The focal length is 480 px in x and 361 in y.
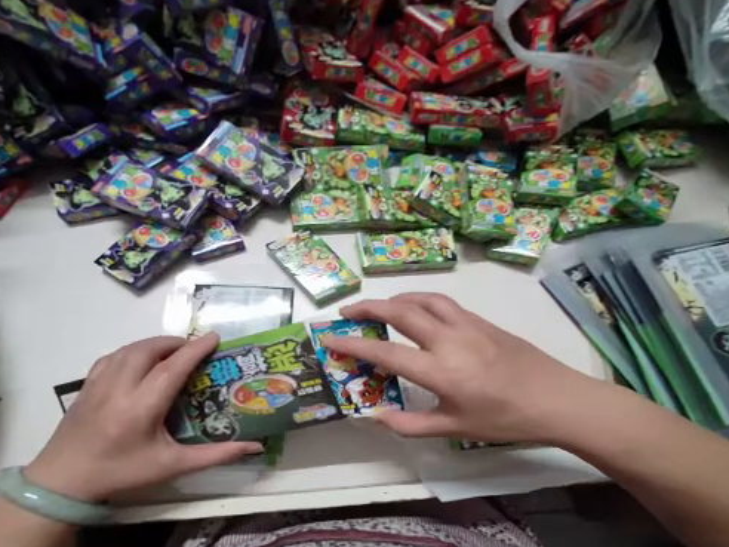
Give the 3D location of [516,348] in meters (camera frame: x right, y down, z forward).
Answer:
(0.080, 0.054, 0.251)

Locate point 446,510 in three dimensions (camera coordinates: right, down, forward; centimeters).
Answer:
(7.4, 27.7, 37.4)

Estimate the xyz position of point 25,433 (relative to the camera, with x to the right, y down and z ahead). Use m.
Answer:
(-0.260, 0.159, 0.324)

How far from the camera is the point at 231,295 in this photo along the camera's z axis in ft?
1.310

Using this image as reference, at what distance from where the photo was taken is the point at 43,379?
351mm

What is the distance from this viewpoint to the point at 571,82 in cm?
41.1

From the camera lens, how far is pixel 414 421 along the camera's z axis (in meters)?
0.251

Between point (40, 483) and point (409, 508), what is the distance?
0.955 feet

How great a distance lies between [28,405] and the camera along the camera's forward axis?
338 mm

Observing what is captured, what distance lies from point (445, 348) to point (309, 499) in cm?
18.8

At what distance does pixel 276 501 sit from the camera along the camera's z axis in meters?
0.297

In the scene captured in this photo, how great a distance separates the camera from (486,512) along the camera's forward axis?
372 mm

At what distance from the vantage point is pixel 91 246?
1.382 feet

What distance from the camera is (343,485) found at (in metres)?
0.312
